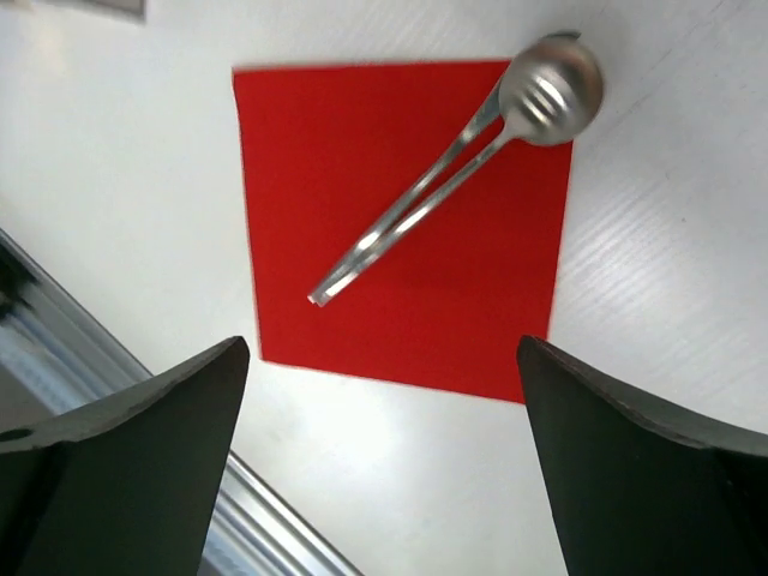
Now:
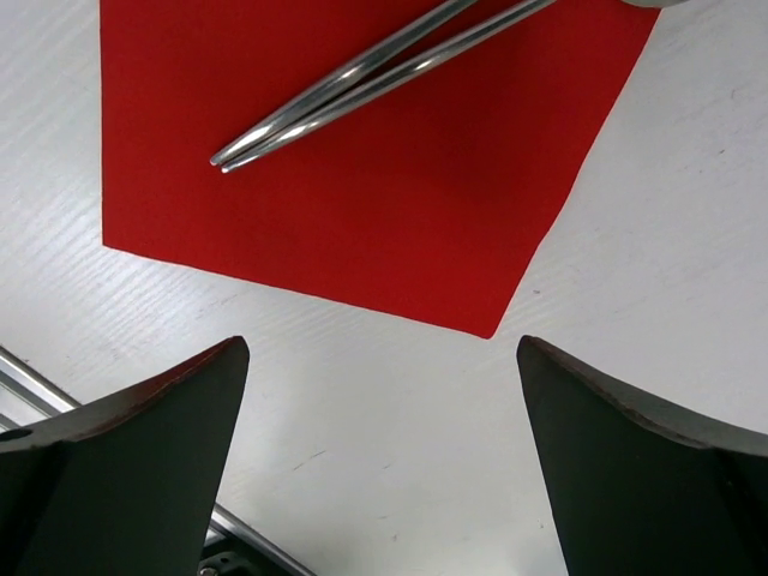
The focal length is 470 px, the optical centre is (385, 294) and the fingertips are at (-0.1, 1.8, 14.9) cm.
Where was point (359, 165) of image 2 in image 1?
[398, 284]
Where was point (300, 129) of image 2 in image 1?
[355, 269]
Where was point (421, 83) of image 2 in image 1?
[424, 225]
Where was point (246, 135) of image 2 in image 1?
[324, 279]
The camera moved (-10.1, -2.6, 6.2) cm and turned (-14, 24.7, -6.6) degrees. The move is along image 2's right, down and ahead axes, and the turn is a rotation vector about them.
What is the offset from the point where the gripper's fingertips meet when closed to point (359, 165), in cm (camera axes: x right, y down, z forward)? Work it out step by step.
Match in image 1: (398, 284)
Lens distortion: small
Without the rotation = (398, 284) rotated by (14, -24.7, 6.6) degrees = (189, 147)
Shift in x = 189 − 359 = -170 px
Pixels from centre = 189 − 385 = -196 px
Depth = (focal length × move right − pixels from centre × move ahead) / shift = (470 × (-10.1) − (-196) × 6.2) / (-170) = (-4747 − (-1215.2)) / (-170) = -3531.8 / (-170) = 20.8 cm
Right of the camera = (x − centre x) × depth / focal length = (359 − 385) × 20.8 / 470 = -1.2 cm
Down from the camera = (y − centre y) × depth / focal length = (165 − 294) × 20.8 / 470 = -5.7 cm
Offset = (right, down, depth) − fingertips = (-1.2, -5.7, 20.8) − (-0.1, 1.8, 14.9) = (-1.1, -7.5, 5.9) cm
Would closing now pinch that exact spot? no
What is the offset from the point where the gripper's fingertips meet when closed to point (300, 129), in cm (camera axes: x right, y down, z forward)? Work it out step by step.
Match in image 1: (355, 269)
Lens distortion: small
Without the rotation = (355, 269) rotated by (14, -24.7, 6.6) degrees = (135, 119)
Shift in x = 135 − 300 = -165 px
Pixels from centre = 135 − 385 = -250 px
Depth = (focal length × move right − pixels from centre × move ahead) / shift = (470 × (-10.1) − (-250) × 6.2) / (-165) = (-4747 − (-1550)) / (-165) = -3197 / (-165) = 19.4 cm
Right of the camera = (x − centre x) × depth / focal length = (300 − 385) × 19.4 / 470 = -3.5 cm
Down from the camera = (y − centre y) × depth / focal length = (129 − 294) × 19.4 / 470 = -6.8 cm
Offset = (right, down, depth) − fingertips = (-3.5, -6.8, 19.4) − (-0.1, 1.8, 14.9) = (-3.4, -8.6, 4.5) cm
Would closing now pinch that exact spot? no
